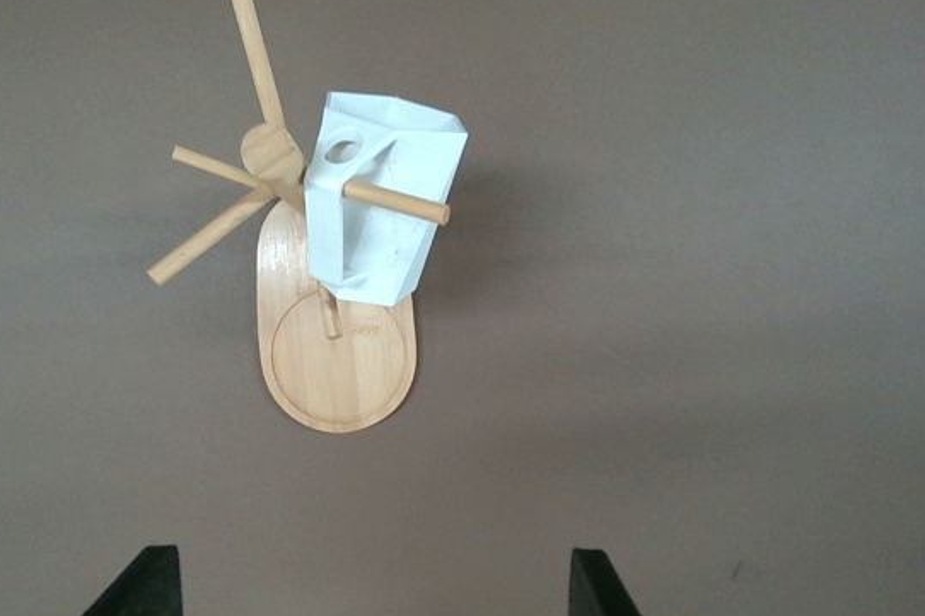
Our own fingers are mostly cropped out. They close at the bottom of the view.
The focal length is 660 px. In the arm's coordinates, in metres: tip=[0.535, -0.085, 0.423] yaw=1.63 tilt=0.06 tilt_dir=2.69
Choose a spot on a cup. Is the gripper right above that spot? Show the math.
Cup: at (388, 249)
Spot straight below the gripper: (392, 392)
Error right in the picture ≈ 0.003 m
Error up in the picture ≈ 0.103 m
Picture right, in the arm's axes = (cos(yaw), sin(yaw)) = (cos(1.63), sin(1.63)) = (-0.059, 0.998)
Picture up, in the arm's axes = (-sin(yaw), cos(yaw)) = (-0.998, -0.059)
Move = error right * picture right + error up * picture up = 0.003 * (-0.059, 0.998) + 0.103 * (-0.998, -0.059) = (-0.103, -0.003) m
New position = tip + move = (0.535, -0.085) + (-0.103, -0.003) = (0.432, -0.088) m
Length of the move = sqrt((-0.103)^2 + (-0.003)^2) = 0.103 m
Lined up (within 0.02 m)? 0.103 >= 0.02, so no
